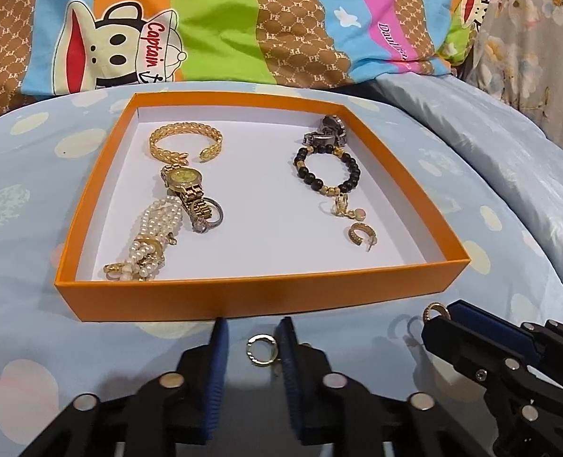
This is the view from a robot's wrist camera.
Distance between the spot at (12, 178) and the spot at (442, 288) please
(Unit: cm)

roughly 32.9 cm

Distance between the spot at (236, 375) and the spot at (175, 112) please
(Unit: cm)

roughly 22.9 cm

Distance between the spot at (165, 192) and the spot at (136, 335) please
(Unit: cm)

roughly 9.9 cm

If I'm looking through this camera, how far away is the spot at (12, 178) (cm)?

15.8 cm.

